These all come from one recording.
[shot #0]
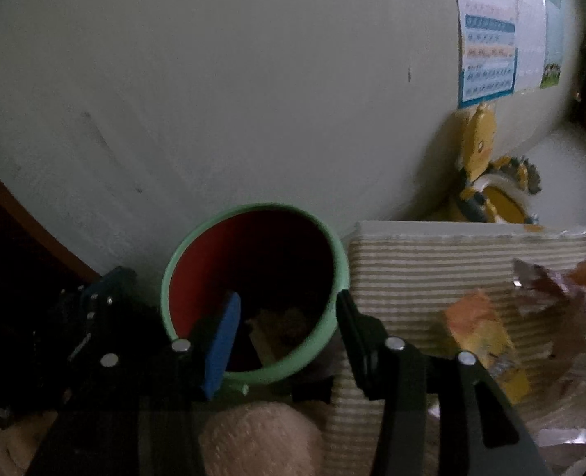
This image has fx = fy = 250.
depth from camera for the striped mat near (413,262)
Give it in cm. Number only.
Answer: 27.4
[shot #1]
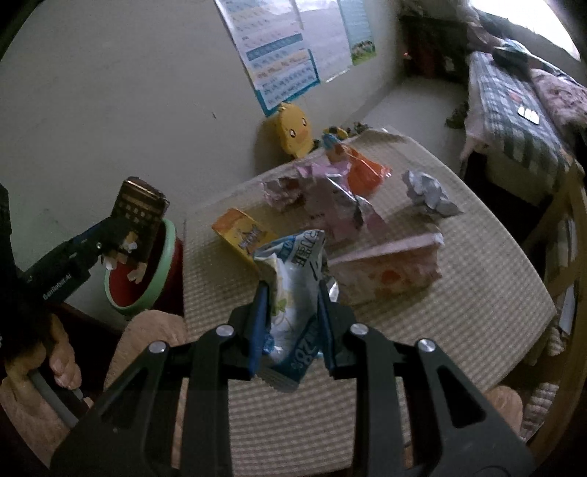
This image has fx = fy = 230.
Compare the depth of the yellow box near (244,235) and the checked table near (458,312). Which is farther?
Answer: yellow box
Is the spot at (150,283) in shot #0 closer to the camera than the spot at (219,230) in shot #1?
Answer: no
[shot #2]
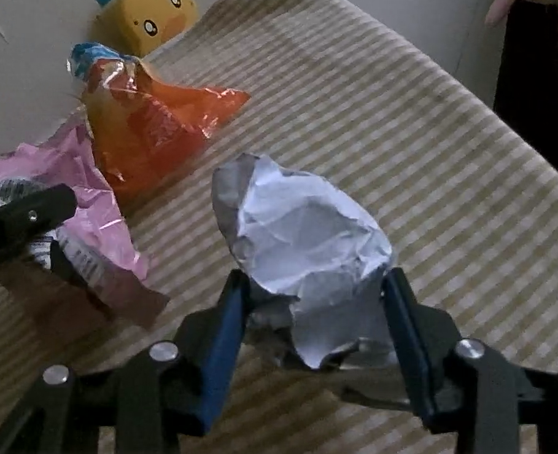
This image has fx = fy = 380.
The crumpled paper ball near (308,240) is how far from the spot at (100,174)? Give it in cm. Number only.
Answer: 15.8
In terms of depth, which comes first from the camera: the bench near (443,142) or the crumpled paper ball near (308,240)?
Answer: crumpled paper ball
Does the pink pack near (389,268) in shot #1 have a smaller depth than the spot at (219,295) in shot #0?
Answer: yes
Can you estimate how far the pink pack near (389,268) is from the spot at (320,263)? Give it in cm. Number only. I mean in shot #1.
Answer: 15.7
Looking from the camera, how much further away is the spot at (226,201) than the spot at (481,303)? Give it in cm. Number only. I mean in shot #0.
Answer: 30.6
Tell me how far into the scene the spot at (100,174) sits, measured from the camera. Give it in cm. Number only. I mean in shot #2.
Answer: 21.1
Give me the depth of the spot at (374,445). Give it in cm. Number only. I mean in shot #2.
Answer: 13.6
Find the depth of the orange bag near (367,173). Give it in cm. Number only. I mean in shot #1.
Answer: 35.3
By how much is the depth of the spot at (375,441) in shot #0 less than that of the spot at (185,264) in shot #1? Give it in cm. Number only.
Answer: 21.6
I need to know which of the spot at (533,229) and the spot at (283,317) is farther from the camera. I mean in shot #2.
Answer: spot at (533,229)
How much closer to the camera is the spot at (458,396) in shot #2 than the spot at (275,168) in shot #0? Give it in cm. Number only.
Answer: 41.8
